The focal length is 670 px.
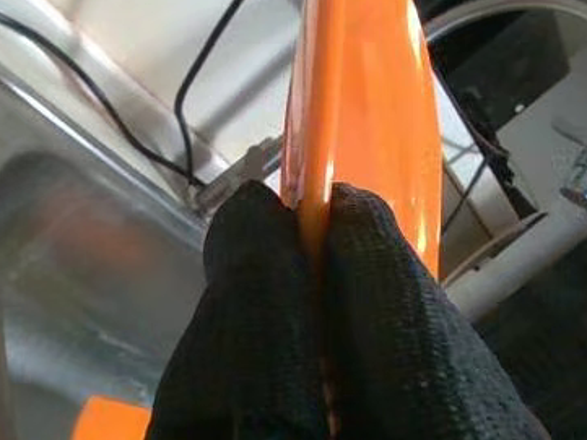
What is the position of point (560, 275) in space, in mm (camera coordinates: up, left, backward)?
(-57, -278, -711)

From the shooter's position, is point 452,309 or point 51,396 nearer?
point 452,309

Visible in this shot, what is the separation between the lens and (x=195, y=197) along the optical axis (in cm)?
56.4

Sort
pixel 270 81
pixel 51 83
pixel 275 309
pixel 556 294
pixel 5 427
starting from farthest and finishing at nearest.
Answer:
pixel 556 294
pixel 270 81
pixel 51 83
pixel 5 427
pixel 275 309

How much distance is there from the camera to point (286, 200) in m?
0.093

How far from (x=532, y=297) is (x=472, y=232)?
0.421ft

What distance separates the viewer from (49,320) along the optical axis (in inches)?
19.17

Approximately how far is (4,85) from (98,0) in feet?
0.428

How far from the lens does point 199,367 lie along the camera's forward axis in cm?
6.3

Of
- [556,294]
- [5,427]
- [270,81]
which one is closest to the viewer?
[5,427]

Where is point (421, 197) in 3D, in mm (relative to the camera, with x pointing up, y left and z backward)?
(8, -45, -237)

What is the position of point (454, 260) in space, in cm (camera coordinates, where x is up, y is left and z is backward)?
(-5.0, -19.7, -82.9)

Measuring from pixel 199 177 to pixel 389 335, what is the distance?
1.762 ft

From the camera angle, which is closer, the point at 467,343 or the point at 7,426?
the point at 467,343

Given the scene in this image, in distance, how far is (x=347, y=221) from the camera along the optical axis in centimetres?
8.4

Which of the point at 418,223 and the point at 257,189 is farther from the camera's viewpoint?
the point at 418,223

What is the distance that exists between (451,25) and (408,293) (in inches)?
19.65

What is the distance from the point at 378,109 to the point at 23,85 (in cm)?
28.7

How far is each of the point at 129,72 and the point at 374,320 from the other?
19.63 inches

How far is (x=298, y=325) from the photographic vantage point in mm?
67

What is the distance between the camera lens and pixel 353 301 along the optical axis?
0.072m

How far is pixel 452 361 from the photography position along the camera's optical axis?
0.064 meters

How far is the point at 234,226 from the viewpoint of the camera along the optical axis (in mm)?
82
